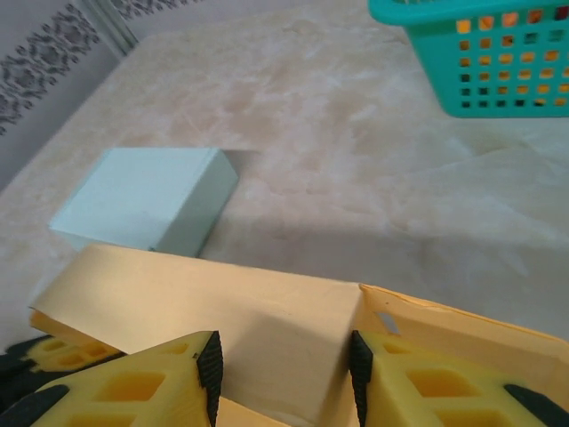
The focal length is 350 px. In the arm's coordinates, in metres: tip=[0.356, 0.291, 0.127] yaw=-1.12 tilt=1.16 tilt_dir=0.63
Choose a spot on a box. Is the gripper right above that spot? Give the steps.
Box: pixel (148, 199)
Spot straight below the gripper: (287, 349)
Gap right in the image ≈ -0.147 m
Gap up in the image ≈ 0.158 m
Image right, in the arm's axes = (cos(yaw), sin(yaw)) = (cos(-1.12), sin(-1.12)) = (0.436, -0.900)
Image up, in the arm's axes = (-sin(yaw), cos(yaw)) = (0.900, 0.436)
Move = gap right × image right + gap up × image up = -0.147 × (0.436, -0.900) + 0.158 × (0.900, 0.436) = (0.078, 0.201) m
New position = tip + move = (0.356, 0.291) + (0.078, 0.201) = (0.434, 0.492) m
Length of the move = √(0.078² + 0.201²) = 0.216 m
Lined up (within 0.02 m)? 0.216 ≥ 0.02, so no
